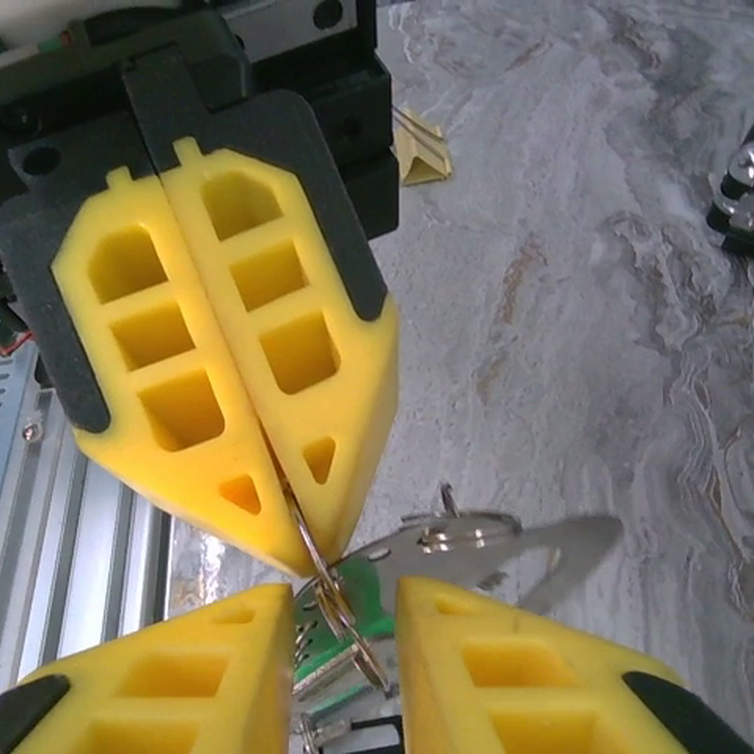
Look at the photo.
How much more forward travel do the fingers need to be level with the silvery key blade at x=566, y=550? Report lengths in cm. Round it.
Around 15 cm forward.
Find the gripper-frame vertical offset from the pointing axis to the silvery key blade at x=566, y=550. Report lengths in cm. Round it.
The gripper should go 12 cm down.
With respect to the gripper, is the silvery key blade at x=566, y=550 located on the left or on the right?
Right!
